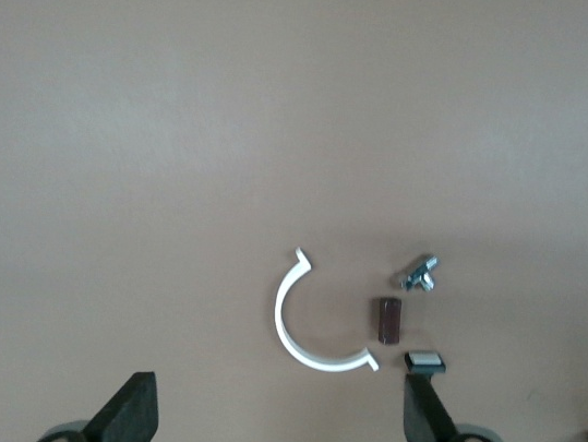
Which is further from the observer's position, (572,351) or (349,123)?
(572,351)

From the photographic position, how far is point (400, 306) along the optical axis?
0.57 meters

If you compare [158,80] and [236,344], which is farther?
[236,344]

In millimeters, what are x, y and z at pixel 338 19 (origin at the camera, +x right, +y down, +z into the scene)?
(58, -258, 547)

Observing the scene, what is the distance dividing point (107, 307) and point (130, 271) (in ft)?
0.20

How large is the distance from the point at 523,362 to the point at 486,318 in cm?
9.3

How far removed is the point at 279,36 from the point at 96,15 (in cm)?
23.0

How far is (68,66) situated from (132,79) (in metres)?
0.08

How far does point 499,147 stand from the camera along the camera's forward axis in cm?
56.8

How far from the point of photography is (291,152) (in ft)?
1.85

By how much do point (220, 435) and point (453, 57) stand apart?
2.029 feet

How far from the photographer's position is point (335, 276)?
1.915 feet

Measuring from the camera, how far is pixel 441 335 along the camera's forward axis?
59.5 cm

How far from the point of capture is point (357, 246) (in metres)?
0.58

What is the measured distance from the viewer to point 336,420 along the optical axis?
60.7 cm

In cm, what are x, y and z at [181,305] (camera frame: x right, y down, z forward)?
(-15.5, 11.7, 58.5)

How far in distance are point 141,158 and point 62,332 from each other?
0.874ft

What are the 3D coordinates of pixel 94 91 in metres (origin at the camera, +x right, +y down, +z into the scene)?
(-0.255, -0.166, 0.553)

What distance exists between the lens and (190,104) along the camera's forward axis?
0.56 metres

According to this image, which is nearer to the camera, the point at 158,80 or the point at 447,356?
the point at 158,80

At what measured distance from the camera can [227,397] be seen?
0.60 m
